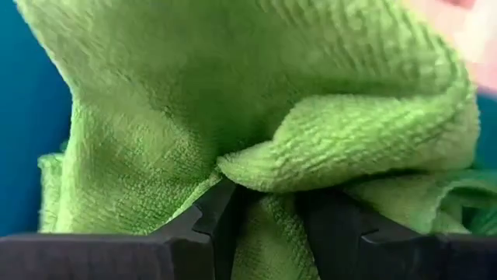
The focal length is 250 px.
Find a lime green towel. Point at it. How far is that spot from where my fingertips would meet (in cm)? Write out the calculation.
Where the fingertips would meet: at (273, 186), depth ≈ 11.0 cm
Lime green towel: at (256, 101), depth ≈ 8.6 cm
Forward = object depth − fingertip depth = 8.6 − 11.0 = -2.4 cm
Right of the fingertips ≈ -0.8 cm
Down from the fingertips ≈ -3.3 cm
Total distance = √(forward² + right² + down²) = √((-2.4)² + (-0.8)² + (-3.3)²) = 4.2 cm
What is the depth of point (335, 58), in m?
0.069
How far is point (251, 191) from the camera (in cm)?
9.3
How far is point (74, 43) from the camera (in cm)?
7.9
